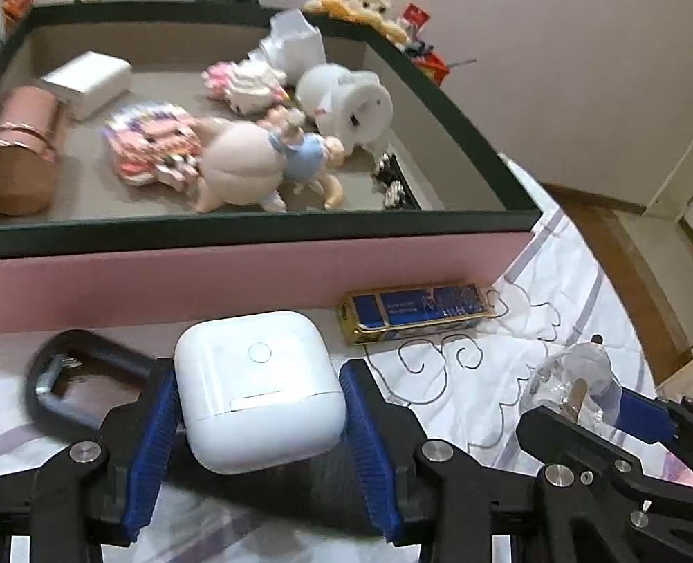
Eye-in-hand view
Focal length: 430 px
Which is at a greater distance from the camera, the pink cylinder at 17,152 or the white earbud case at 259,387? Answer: The pink cylinder
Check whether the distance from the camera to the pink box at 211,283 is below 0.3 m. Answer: Yes
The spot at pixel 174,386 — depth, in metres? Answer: Around 0.101 m
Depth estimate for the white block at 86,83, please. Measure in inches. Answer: Around 8.0 in
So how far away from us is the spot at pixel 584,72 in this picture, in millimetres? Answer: Around 1392 mm
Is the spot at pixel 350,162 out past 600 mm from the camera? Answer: No
